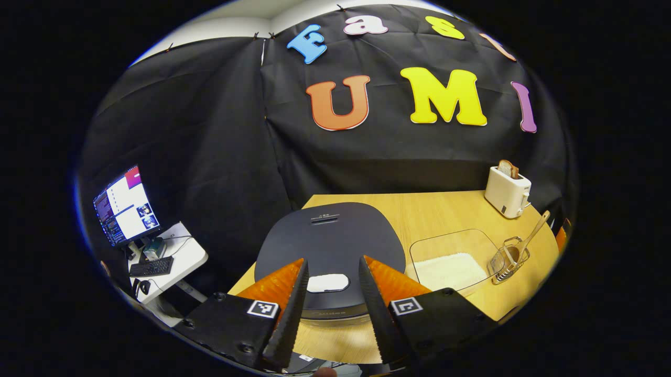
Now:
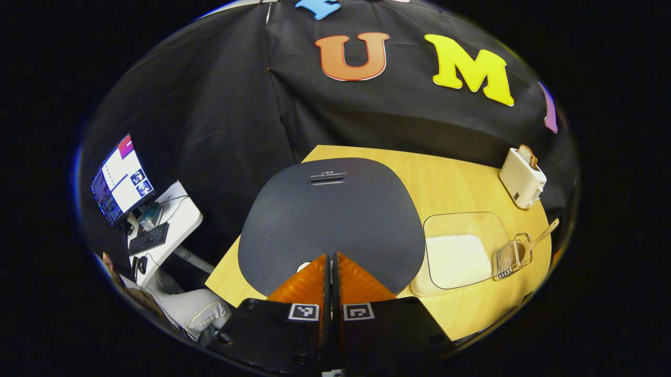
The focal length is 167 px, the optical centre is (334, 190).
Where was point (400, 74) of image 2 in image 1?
[381, 117]
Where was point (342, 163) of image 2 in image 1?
[336, 207]
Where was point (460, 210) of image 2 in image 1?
[450, 235]
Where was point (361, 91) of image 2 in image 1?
[349, 139]
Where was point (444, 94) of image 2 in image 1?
[422, 131]
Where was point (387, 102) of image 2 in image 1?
[372, 149]
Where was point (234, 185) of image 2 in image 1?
[235, 231]
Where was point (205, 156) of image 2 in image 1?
[209, 200]
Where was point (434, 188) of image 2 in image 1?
[423, 220]
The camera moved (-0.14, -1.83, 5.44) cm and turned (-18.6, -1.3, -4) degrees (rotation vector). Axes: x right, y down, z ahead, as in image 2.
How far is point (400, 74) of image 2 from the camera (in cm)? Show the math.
In image 1: (381, 117)
Lens distortion: too large to triangulate
Depth by eye ≈ 41.3 cm
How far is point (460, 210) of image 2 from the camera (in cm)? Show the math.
In image 1: (450, 235)
Lens distortion: too large to triangulate
Depth by eye ≈ 36.8 cm
